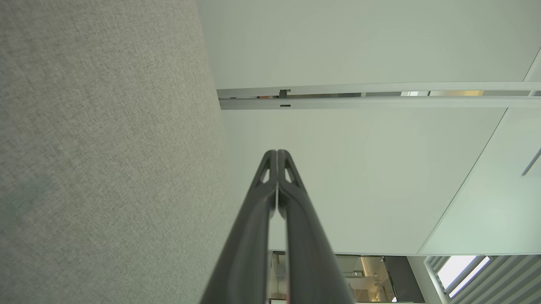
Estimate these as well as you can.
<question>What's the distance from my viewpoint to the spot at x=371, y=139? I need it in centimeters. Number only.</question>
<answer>69.4</answer>
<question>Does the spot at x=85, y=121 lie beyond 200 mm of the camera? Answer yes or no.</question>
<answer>no</answer>
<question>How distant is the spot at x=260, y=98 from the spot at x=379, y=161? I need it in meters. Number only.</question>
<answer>0.475</answer>
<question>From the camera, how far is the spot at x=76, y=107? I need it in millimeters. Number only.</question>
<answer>131</answer>
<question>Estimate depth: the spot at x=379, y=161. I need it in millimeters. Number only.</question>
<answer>733</answer>
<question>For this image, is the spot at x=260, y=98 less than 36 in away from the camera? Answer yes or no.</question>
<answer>yes</answer>
